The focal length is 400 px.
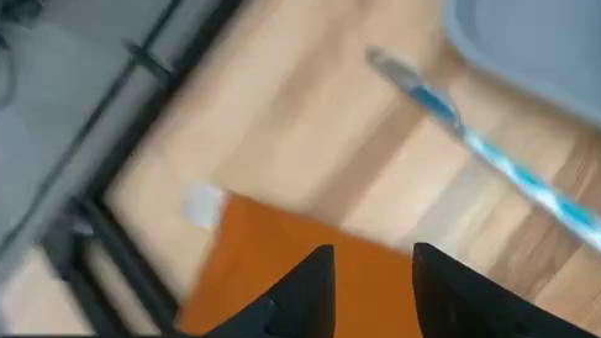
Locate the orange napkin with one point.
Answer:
(277,274)

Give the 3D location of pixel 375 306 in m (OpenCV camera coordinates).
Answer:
(0.054, 0.098, 0.275)

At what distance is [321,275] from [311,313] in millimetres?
17

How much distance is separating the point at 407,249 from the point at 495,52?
0.16m

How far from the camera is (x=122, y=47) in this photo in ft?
6.71

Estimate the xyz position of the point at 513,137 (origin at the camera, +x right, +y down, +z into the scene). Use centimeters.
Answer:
(14.9, -2.2, 26.6)

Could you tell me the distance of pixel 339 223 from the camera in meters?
0.31

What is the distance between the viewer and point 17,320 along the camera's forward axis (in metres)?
0.45

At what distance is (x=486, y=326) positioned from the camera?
0.06m

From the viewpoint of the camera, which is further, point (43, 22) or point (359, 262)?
point (43, 22)

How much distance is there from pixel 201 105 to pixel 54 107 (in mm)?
2108

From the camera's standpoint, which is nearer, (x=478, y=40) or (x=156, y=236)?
(x=478, y=40)

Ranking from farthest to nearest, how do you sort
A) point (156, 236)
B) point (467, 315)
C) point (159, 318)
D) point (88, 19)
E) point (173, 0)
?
point (88, 19), point (173, 0), point (156, 236), point (159, 318), point (467, 315)

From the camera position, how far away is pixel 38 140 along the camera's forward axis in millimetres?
2165

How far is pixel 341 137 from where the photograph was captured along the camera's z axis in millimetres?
332

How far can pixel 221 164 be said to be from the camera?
0.39 metres

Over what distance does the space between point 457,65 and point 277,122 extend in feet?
0.53

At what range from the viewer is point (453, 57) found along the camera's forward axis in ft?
1.00

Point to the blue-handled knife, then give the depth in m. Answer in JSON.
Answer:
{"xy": [500, 163], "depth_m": 0.265}
